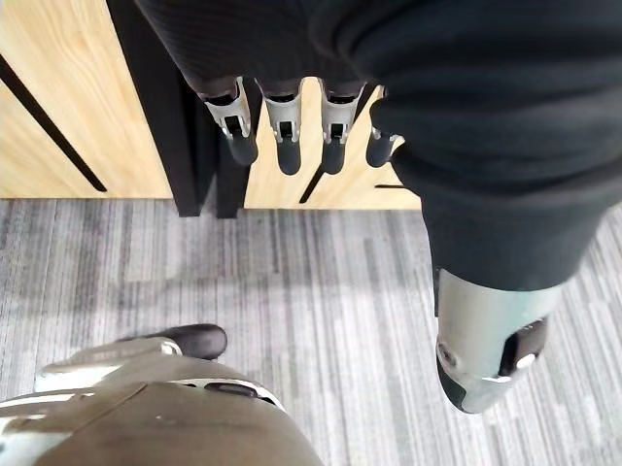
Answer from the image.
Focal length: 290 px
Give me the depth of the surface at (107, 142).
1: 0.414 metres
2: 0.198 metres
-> 1
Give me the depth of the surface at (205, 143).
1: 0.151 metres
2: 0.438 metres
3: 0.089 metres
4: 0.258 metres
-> 2
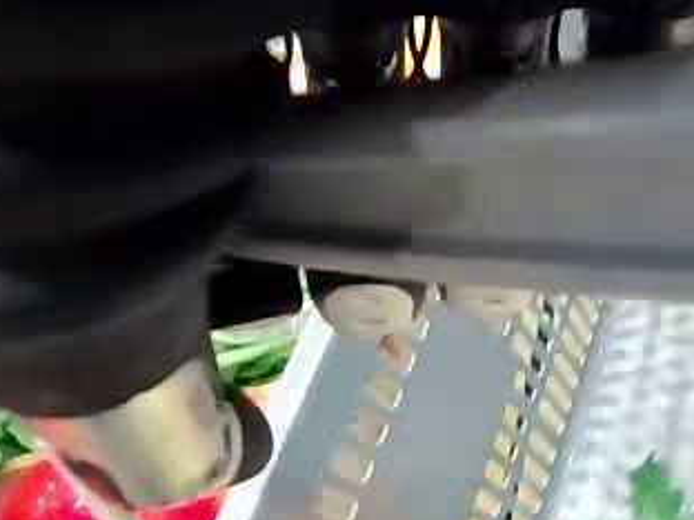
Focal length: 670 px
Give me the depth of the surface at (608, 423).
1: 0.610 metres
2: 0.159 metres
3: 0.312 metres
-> 3
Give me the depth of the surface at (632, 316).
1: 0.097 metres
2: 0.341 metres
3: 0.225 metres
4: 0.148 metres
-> 2
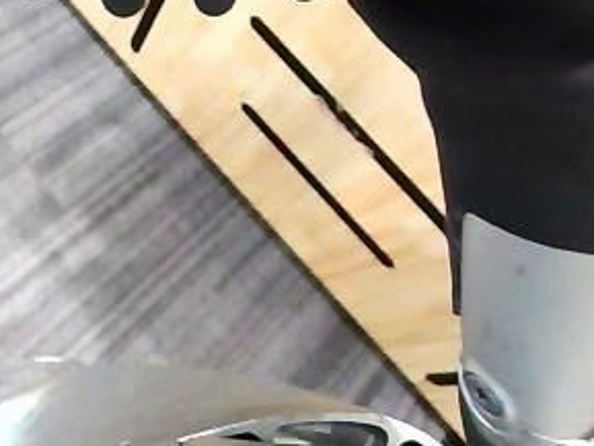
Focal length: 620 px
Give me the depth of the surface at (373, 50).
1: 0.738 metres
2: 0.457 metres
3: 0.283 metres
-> 2
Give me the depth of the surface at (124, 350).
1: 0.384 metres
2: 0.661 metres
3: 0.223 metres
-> 2
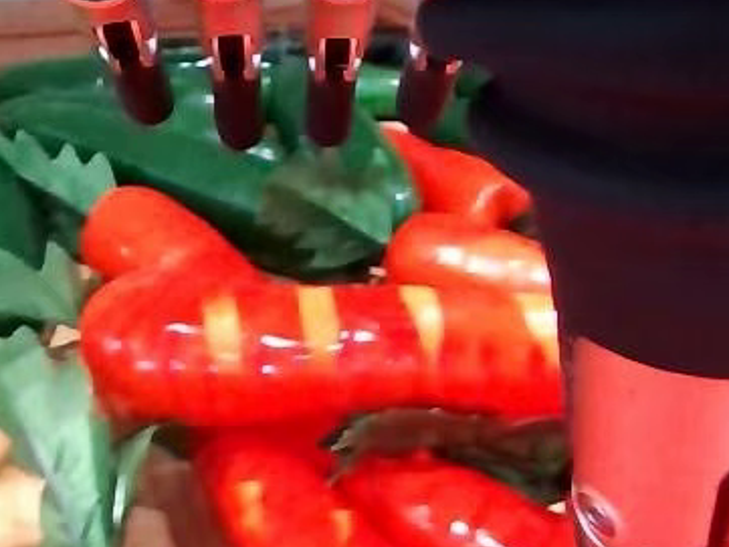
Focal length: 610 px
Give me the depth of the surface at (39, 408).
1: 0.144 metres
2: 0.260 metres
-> 1
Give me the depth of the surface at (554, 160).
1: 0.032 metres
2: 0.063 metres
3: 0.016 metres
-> 2
